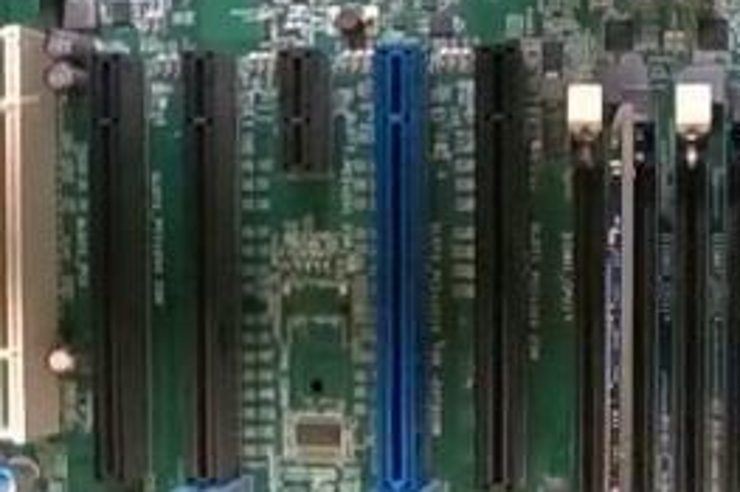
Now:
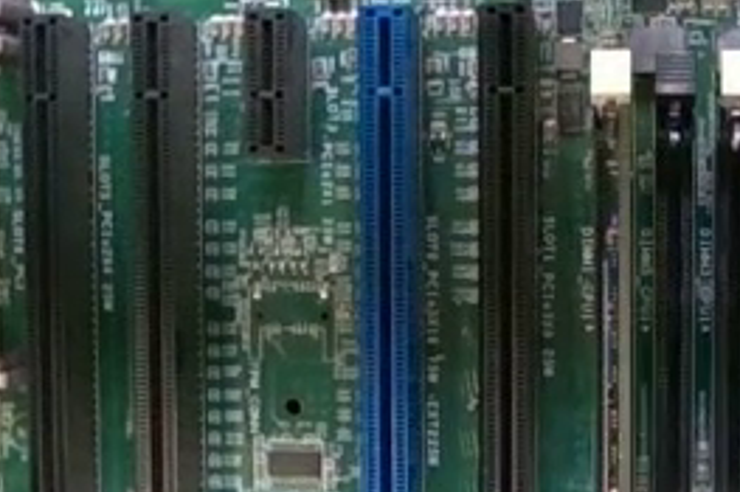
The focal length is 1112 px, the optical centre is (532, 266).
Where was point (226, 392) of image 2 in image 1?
[260, 373]
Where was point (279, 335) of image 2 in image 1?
[306, 325]
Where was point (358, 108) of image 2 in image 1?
[374, 132]
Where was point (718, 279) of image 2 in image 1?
[677, 277]
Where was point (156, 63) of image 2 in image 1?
[202, 93]
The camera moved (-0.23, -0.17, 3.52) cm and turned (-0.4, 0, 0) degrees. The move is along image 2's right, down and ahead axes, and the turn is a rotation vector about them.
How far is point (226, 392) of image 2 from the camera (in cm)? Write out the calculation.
Same point in image 1: (260, 373)
Lens distortion: small
Without the rotation = (260, 373) rotated by (0.4, 0, 0) degrees = (260, 365)
Parallax in x = 260 − 226 = 34 px
Pixels from centre = 260 − 532 = -272 px
Depth = (focal length × move right − pixels from centre × move ahead) ÷ parallax = (1112 × (-0.23) − (-272) × 3.52) ÷ 34 = (-255.76 − (-957.44)) ÷ 34 = 701.68 ÷ 34 = 20.6 cm
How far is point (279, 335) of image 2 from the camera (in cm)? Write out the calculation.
Same point in image 1: (306, 325)
Lens distortion: small
Without the rotation = (306, 325) rotated by (0.4, 0, 0) degrees = (306, 317)
Parallax in x = 306 − 279 = 27 px
Pixels from centre = 306 − 532 = -226 px
Depth = (focal length × move right − pixels from centre × move ahead) ÷ parallax = (1112 × (-0.23) − (-226) × 3.52) ÷ 27 = (-255.76 − (-795.52)) ÷ 27 = 539.76 ÷ 27 = 20.0 cm
